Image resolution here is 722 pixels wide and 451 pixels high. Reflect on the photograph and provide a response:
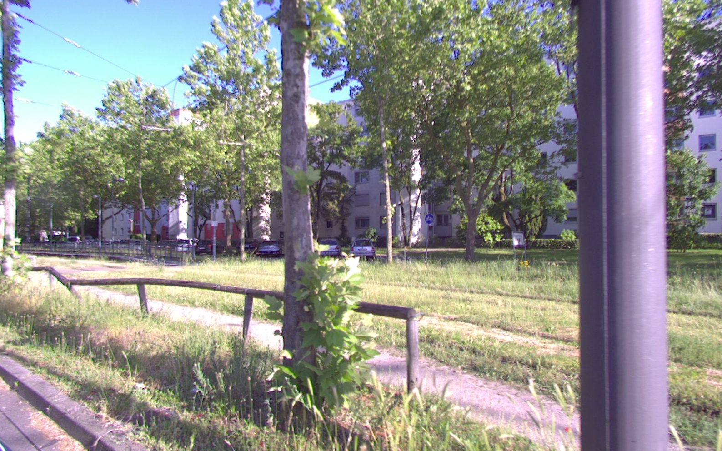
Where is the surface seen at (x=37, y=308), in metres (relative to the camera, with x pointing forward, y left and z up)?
(7.72, 5.45, -1.37)

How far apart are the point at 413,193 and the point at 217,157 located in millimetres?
20074

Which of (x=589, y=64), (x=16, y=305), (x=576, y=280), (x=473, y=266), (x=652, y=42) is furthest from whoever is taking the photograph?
(x=473, y=266)

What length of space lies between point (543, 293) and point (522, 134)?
14879mm

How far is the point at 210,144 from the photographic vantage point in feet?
120

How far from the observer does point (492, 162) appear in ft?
98.3

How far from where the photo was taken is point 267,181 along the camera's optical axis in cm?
4240

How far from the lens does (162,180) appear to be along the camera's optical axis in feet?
158

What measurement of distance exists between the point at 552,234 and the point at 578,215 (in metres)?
2.88

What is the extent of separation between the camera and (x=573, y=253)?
3068 centimetres

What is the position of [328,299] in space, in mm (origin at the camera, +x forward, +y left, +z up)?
(10178, 732, -1619)

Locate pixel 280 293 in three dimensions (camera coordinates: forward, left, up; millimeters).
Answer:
(11314, 1999, -1656)

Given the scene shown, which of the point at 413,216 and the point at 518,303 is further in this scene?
the point at 413,216

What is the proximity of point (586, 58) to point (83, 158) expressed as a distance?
4936 centimetres

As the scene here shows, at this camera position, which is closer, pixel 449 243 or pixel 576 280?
pixel 576 280

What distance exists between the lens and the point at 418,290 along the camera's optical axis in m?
11.9

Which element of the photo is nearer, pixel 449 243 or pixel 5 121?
pixel 5 121

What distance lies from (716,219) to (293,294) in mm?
39288

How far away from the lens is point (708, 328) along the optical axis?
20.8 ft

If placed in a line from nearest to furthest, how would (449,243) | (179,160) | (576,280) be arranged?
(576,280)
(179,160)
(449,243)

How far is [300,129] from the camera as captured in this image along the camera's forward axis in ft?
10.7

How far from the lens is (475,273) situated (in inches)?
597

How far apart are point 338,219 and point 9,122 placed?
148 feet
